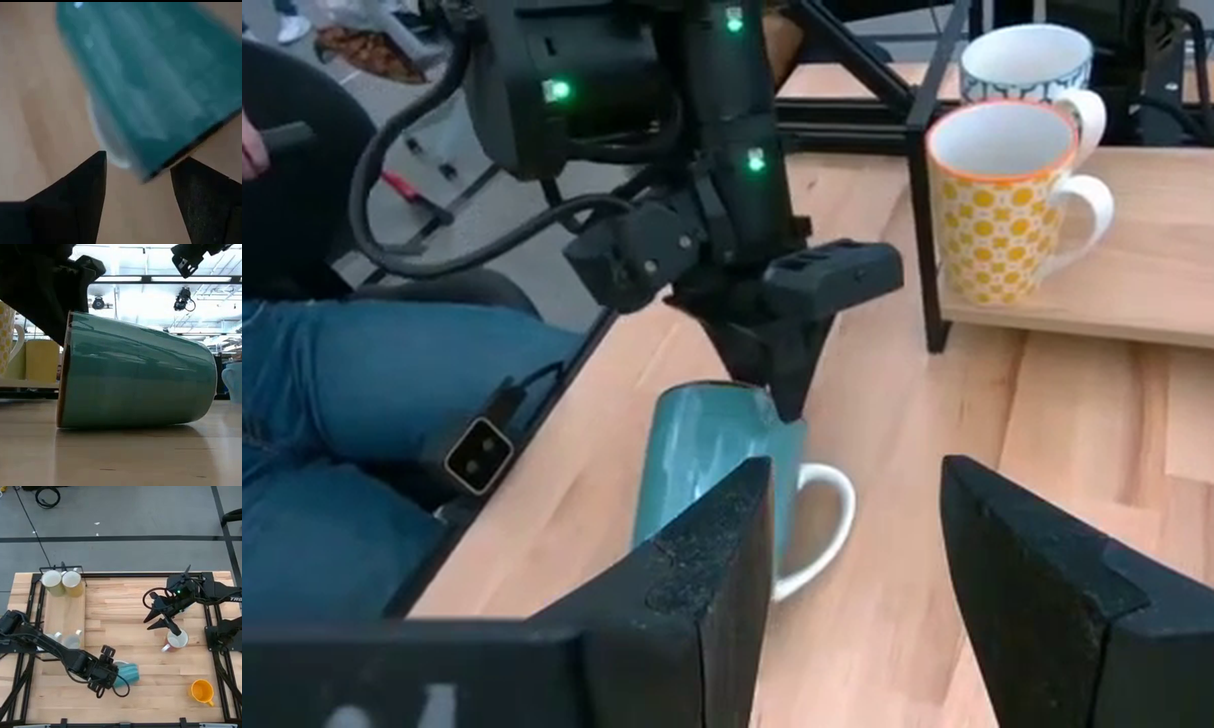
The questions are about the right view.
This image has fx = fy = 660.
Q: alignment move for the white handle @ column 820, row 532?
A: Jog 0 mm to the left and 183 mm down.
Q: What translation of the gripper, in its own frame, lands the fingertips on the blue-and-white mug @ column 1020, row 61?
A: Go 130 mm to the right, 92 mm up and 372 mm forward.
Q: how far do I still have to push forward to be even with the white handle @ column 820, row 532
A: Around 249 mm forward.
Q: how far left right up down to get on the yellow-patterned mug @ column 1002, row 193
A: The offset is 96 mm to the right and 19 mm up.
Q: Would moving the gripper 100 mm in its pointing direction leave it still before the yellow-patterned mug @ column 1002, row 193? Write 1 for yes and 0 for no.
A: 1
